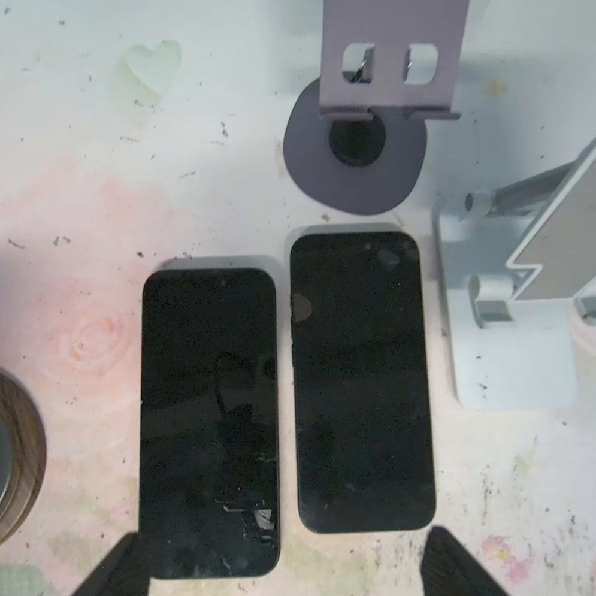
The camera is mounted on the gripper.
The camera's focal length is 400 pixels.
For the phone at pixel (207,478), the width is 72 mm.
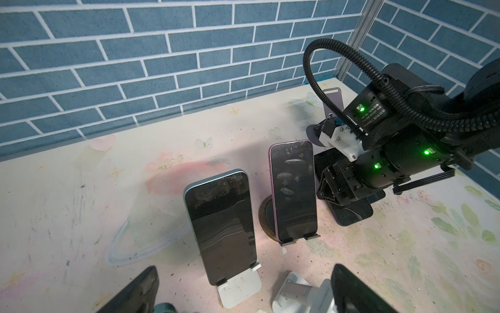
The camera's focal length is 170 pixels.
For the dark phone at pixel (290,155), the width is 70 mm.
